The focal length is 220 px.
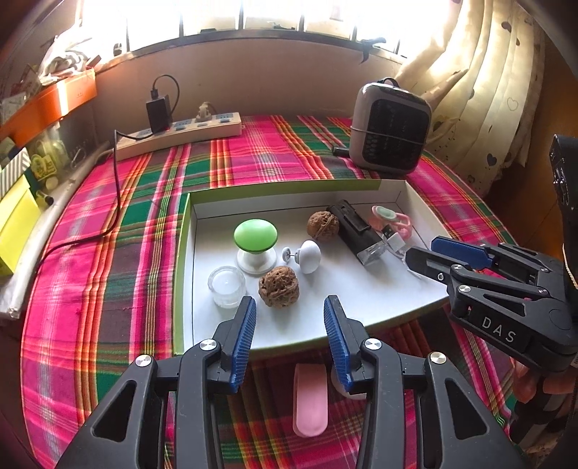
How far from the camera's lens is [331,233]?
191 millimetres

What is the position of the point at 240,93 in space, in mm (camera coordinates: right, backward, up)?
(-114, -427, 356)

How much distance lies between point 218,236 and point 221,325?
123 mm

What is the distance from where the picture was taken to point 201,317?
14.8 cm

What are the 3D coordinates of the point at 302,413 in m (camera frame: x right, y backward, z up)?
(0.008, -0.096, -0.092)

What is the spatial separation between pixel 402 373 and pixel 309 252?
0.12 metres

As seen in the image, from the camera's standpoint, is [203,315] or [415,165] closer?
[203,315]

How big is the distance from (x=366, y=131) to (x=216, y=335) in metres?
0.29

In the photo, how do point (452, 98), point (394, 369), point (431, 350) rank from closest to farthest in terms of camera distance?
point (394, 369), point (431, 350), point (452, 98)

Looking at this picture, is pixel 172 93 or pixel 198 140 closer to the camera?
pixel 198 140

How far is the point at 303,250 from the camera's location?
0.549 feet

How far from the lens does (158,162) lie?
295 millimetres

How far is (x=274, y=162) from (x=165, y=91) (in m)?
0.37

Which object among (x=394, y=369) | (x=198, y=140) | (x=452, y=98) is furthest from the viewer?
(x=452, y=98)

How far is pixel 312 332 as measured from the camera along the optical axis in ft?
0.49

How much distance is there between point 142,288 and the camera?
0.522 ft

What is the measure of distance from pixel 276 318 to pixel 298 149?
0.900 feet

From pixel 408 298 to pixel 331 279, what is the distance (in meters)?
0.07

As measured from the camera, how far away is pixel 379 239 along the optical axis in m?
0.19

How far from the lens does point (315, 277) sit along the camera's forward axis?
0.18 m

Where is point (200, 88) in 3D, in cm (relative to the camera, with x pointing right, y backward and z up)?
(-20.4, -39.2, 36.4)

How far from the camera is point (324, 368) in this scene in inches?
4.70

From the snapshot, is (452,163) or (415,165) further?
(452,163)
